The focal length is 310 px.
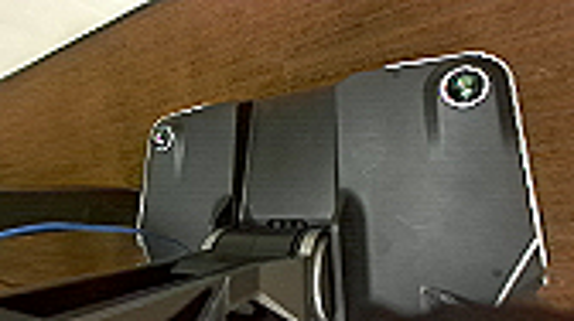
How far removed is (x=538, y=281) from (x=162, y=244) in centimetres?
57.9

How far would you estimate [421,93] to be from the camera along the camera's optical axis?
0.429 meters

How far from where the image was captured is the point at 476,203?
382 mm

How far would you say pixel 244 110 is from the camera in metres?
0.588

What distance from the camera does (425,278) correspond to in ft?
1.265

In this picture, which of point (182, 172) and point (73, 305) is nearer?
point (73, 305)

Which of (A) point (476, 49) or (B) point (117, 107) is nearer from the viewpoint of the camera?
(A) point (476, 49)

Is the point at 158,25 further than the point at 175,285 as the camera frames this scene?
Yes

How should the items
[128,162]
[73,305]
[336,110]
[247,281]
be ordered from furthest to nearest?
[128,162]
[336,110]
[247,281]
[73,305]

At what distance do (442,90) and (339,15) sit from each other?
0.482 meters

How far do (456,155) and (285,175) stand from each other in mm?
262

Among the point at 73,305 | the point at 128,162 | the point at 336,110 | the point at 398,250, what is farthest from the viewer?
the point at 128,162

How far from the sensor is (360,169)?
17.43 inches

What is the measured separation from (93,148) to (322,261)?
1096 millimetres

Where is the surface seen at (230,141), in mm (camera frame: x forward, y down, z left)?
(562, -33, 102)

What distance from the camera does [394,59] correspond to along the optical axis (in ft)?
2.373

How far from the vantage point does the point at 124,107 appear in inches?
44.26

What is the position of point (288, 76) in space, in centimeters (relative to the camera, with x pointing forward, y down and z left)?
(82.6, -22.4, -0.6)

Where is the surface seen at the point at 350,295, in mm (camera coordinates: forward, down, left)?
(407, 180, -85)

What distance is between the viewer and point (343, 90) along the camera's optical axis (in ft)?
1.579

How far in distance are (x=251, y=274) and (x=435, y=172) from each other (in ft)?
0.904

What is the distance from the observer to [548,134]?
582 millimetres

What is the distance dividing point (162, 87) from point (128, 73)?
201 millimetres
